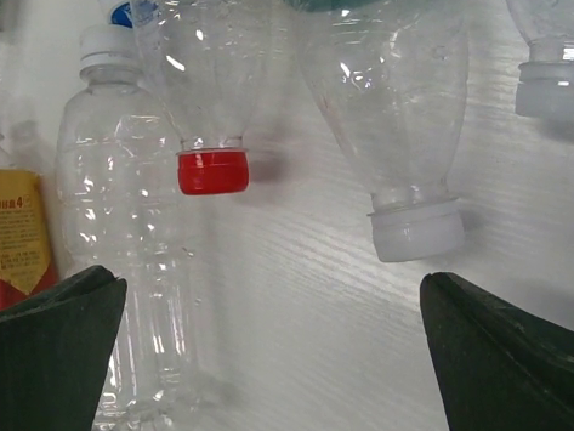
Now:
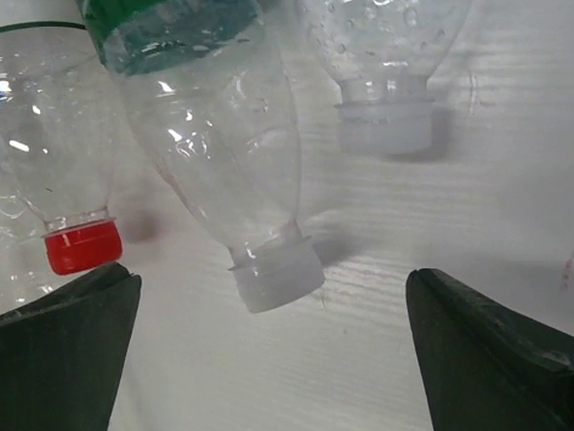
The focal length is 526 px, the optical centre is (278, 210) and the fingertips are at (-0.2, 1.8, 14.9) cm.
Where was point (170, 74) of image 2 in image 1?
[354, 6]
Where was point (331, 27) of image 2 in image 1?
out of view
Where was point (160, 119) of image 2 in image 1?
[334, 49]
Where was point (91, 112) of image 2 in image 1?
[243, 44]
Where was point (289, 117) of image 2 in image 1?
[462, 72]
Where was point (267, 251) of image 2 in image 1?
[411, 203]
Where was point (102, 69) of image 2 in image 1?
out of view
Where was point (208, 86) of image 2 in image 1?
[390, 23]
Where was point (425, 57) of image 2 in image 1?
out of view
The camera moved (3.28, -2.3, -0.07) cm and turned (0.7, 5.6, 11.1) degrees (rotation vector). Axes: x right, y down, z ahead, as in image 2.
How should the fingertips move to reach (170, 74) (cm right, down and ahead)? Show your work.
In image 1: (354, 6)
Lens distortion: small
With the camera's turn undone = (354, 6) rotated by (-0.7, -5.6, -11.1) degrees = (263, 9)
Disparity in x = 263 - 170 = 93 px
Pixels from centre = 263 - 278 = -15 px
Depth = (focal length × move right - pixels from centre × move ahead) / disparity = (526 × 3.28 - (-15) × (-0.07)) / 93 = (1725.28 - 1.05) / 93 = 1724.23 / 93 = 18.5 cm
Right of the camera = (x - centre x) × depth / focal length = (170 - 278) × 18.5 / 526 = -3.8 cm
Down from the camera = (y - centre y) × depth / focal length = (74 - 210) × 18.5 / 526 = -4.8 cm
From the fingertips = (right, down, depth) - fingertips = (-3.8, -4.8, 18.5) - (-0.2, 1.8, 14.9) = (-3.6, -6.6, 3.6) cm
Between the fingers? no
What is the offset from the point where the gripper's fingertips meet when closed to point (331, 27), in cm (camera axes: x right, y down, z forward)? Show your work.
In image 1: out of view, so can't triangulate
Estimated depth ≈ 16.7 cm
Right of the camera = (x - centre x) × depth / focal length = (331 - 278) × 16.7 / 526 = 1.7 cm
Down from the camera = (y - centre y) × depth / focal length = (27 - 210) × 16.7 / 526 = -5.8 cm
From the fingertips = (right, down, depth) - fingertips = (1.7, -5.8, 16.7) - (-0.2, 1.8, 14.9) = (1.9, -7.6, 1.8) cm
Between the fingers? no
